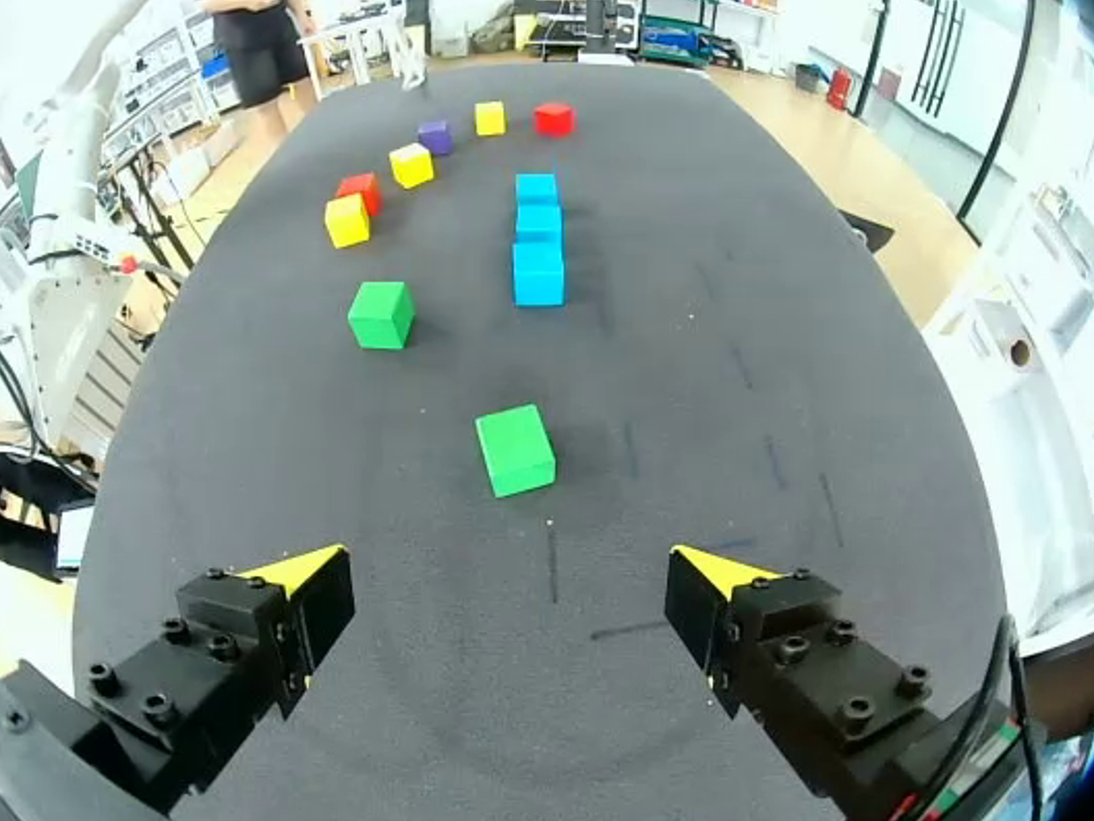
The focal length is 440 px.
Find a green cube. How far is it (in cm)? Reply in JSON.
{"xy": [514, 440], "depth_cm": 19.7}
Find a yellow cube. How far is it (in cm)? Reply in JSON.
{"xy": [413, 164], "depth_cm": 35.3}
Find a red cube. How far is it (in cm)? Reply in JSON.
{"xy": [361, 185], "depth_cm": 32.6}
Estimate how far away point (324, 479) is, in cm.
22.0
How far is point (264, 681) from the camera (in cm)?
5.4
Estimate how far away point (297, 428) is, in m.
0.238
